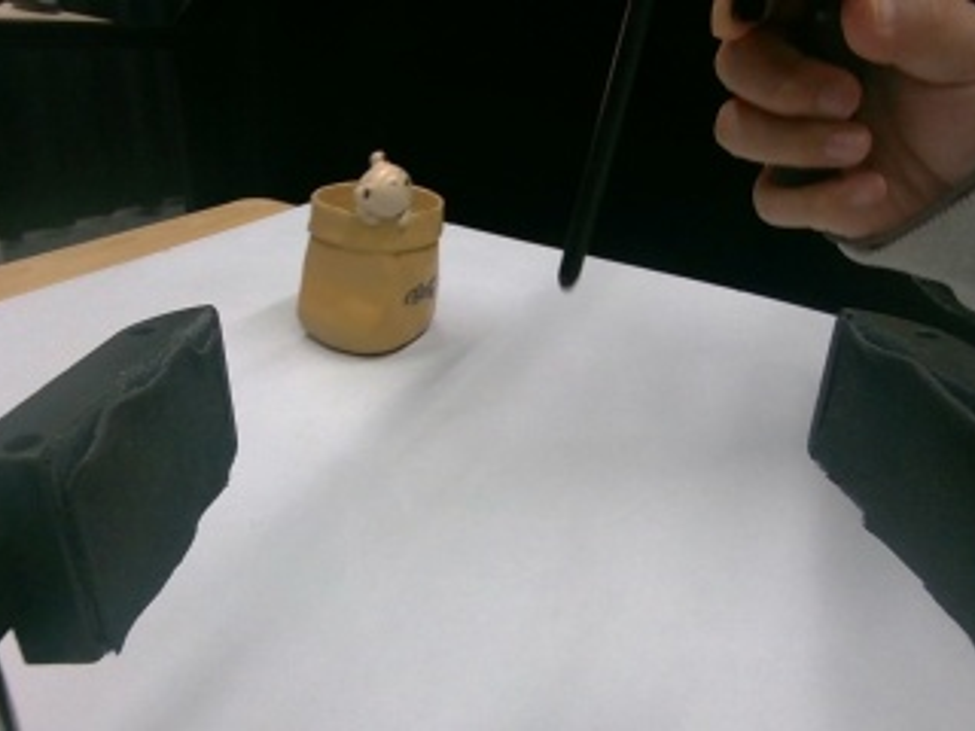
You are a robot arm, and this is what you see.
est. length of the pot = 10.4cm
the pot measured width = 7.1cm
camera-to-pot distance = 34.4cm
